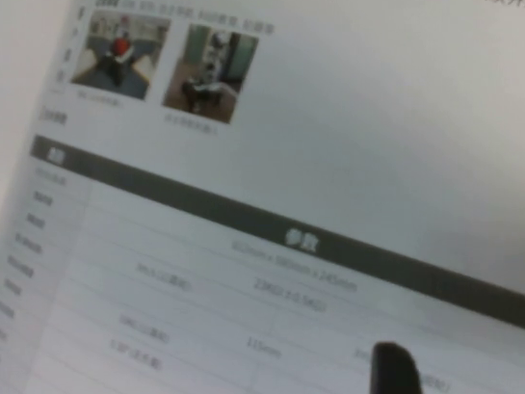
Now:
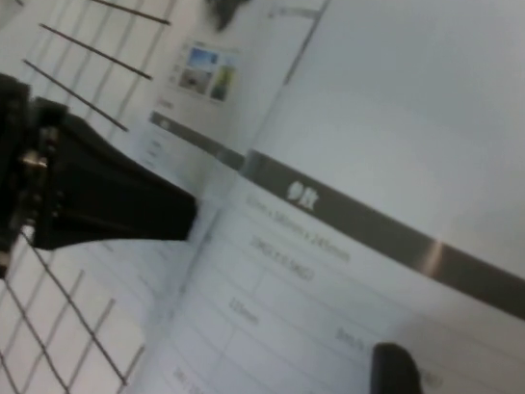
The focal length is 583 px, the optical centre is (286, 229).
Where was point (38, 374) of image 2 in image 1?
out of view
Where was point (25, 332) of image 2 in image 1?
out of view
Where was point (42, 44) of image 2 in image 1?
out of view
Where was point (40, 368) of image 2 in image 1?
out of view
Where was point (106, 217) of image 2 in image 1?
out of view
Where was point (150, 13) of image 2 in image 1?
out of view
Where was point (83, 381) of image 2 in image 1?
out of view
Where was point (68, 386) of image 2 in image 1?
out of view
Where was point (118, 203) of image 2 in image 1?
out of view
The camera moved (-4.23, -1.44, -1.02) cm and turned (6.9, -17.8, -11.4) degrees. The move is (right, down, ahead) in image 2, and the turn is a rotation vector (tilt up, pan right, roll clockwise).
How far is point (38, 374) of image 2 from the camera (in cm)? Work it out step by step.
Match in image 1: out of view, so can't triangulate
Estimated depth ≈ 40.4 cm
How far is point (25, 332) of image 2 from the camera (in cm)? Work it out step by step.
Match in image 1: out of view, so can't triangulate
Estimated depth ≈ 43.2 cm
